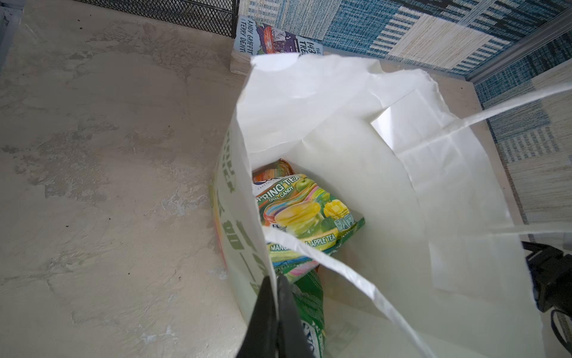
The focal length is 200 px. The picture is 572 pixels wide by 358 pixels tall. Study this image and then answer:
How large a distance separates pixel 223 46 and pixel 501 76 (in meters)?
0.836

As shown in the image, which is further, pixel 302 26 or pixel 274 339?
pixel 302 26

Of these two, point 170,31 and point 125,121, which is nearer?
point 125,121

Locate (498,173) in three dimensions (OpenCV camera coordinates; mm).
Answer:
(634, 0, 564)

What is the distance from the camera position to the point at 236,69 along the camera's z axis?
39.8 cm

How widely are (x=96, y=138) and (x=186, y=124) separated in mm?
132

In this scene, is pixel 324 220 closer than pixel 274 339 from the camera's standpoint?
No

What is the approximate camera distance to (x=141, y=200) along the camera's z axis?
0.993 feet

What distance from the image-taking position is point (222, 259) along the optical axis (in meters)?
0.310

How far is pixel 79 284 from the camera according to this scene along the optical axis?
258 millimetres

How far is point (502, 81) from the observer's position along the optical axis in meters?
0.616

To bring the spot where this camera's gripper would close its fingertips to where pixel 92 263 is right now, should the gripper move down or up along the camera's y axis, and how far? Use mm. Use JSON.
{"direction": "down", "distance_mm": 63}

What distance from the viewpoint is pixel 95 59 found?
1.117ft

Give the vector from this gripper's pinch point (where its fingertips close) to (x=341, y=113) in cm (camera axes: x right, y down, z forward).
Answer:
(6.5, -10.5, 9.6)

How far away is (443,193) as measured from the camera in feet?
0.568

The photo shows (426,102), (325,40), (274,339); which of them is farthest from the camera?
(325,40)

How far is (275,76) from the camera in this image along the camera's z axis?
0.377ft

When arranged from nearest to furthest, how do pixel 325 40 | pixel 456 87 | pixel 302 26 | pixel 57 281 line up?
pixel 57 281 → pixel 302 26 → pixel 325 40 → pixel 456 87

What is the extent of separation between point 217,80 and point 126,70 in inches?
5.99

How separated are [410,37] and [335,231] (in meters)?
0.589

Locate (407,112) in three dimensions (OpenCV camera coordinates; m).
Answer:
(0.117, -0.050, 0.175)

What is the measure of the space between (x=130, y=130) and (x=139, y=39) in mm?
176

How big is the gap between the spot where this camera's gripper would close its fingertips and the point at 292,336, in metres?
0.033

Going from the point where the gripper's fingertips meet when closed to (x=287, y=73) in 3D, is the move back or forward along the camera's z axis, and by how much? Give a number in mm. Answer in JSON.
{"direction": "forward", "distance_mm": 24}

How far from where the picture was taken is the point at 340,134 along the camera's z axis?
8.45 inches

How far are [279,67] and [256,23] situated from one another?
40.6 centimetres

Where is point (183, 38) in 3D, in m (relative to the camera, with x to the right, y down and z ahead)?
(-0.181, -0.252, 0.397)
